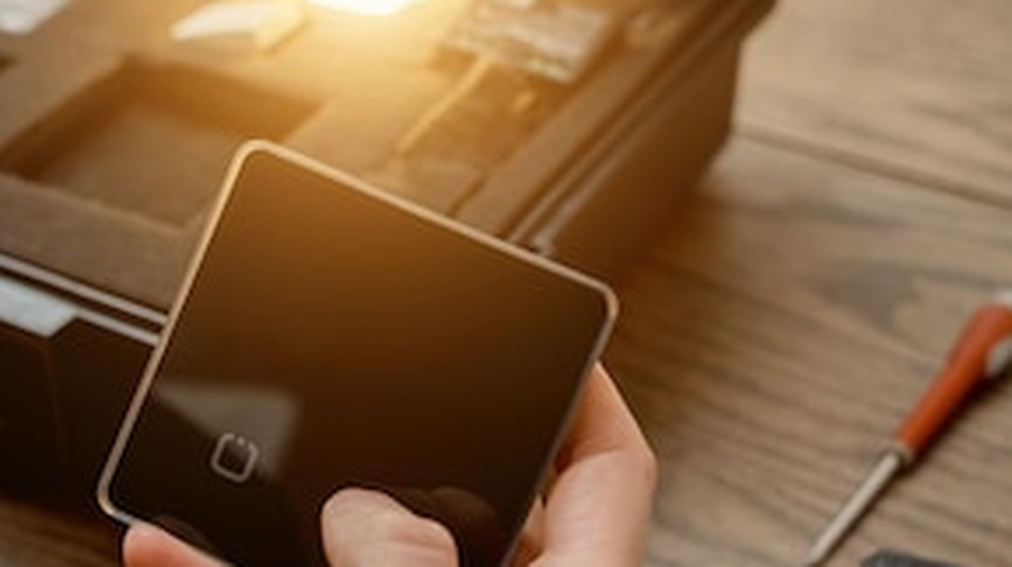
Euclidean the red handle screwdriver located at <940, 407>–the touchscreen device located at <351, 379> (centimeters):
17.9
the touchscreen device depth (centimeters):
58.2
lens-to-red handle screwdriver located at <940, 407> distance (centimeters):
67.6
